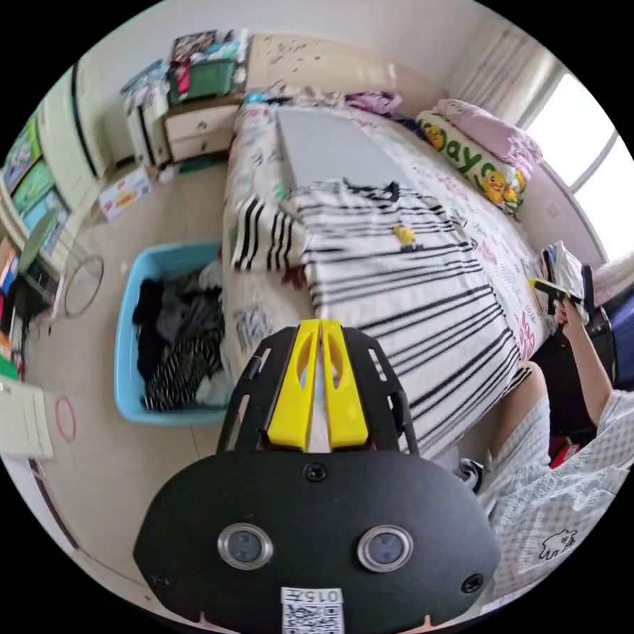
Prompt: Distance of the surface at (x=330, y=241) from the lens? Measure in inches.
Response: 15.5 in

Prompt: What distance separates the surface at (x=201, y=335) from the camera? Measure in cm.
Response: 56.6 cm

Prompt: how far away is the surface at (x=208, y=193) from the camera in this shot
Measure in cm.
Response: 103.0 cm

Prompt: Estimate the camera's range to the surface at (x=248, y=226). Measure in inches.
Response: 14.4 in

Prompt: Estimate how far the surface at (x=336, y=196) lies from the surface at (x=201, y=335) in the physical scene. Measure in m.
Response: 0.571 m

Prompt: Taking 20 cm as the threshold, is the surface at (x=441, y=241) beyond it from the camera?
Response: yes

